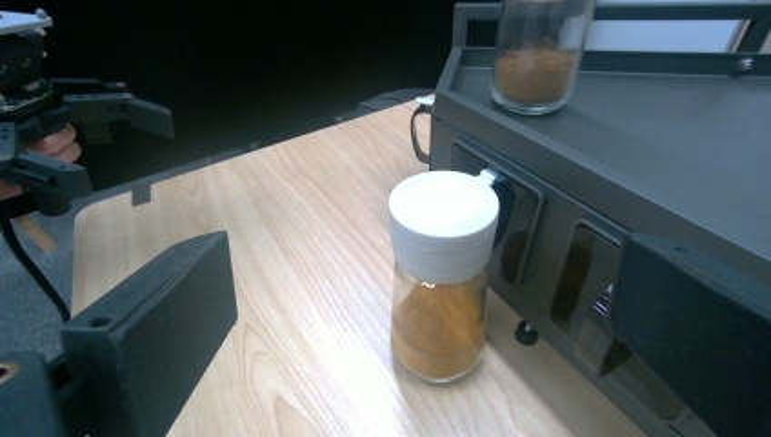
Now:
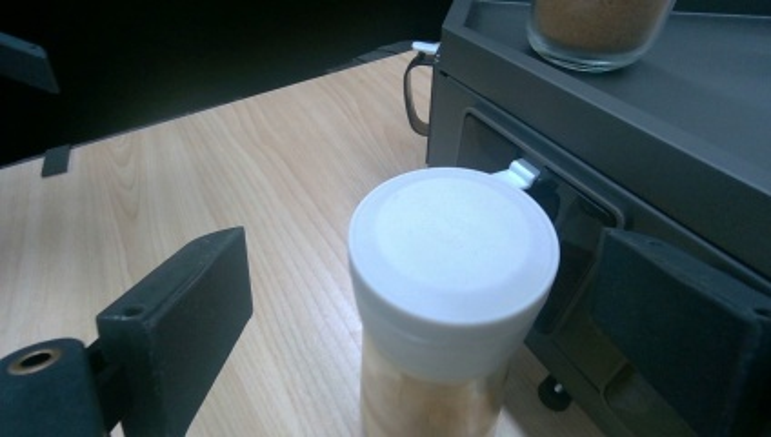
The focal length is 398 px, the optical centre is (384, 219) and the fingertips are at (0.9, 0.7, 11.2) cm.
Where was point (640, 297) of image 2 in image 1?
[544, 193]
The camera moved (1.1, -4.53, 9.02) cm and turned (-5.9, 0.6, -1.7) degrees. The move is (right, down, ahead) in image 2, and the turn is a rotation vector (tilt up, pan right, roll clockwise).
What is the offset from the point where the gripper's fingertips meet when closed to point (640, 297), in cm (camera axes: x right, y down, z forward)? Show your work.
In image 1: (544, 193)
Lens distortion: small
Without the rotation = (544, 193) rotated by (5.9, -0.6, 1.7) degrees = (542, 156)
Parallax in y = 156 - 297 = -141 px
Pixels from centre = 156 - 219 = -63 px
Depth = (focal length * move down - pixels from centre * move ahead) / parallax = (398 * (-4.53) - (-63) * 9.02) / (-141) = (-1802.94 - (-568.26)) / (-141) = -1234.68 / (-141) = 8.8 cm
Right of the camera = (x - centre x) * depth / focal length = (640 - 384) * 8.8 / 398 = 5.7 cm
Down from the camera = (y - centre y) * depth / focal length = (297 - 219) * 8.8 / 398 = 1.7 cm
Offset = (right, down, depth) - fingertips = (5.7, 1.7, 8.8) - (0.9, 0.7, 11.2) = (4.8, 1.0, -2.4) cm
Is that point where the fingertips would close? maybe
